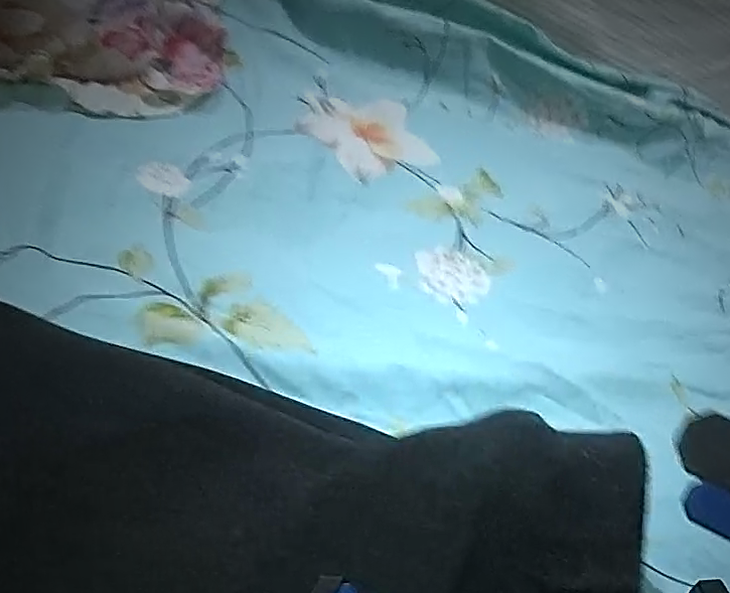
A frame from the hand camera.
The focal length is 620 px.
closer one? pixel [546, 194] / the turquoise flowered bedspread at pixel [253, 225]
the turquoise flowered bedspread at pixel [253, 225]
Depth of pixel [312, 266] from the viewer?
0.338 m
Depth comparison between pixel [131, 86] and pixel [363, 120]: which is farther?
pixel [363, 120]
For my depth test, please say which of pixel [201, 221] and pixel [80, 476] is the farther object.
pixel [201, 221]
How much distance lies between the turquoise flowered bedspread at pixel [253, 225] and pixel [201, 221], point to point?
0.030 m
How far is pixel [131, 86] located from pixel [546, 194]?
0.320 m
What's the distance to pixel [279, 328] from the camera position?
0.293 m
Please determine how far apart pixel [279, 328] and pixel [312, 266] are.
0.056 m
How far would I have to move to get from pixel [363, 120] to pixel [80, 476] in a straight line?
0.380 m
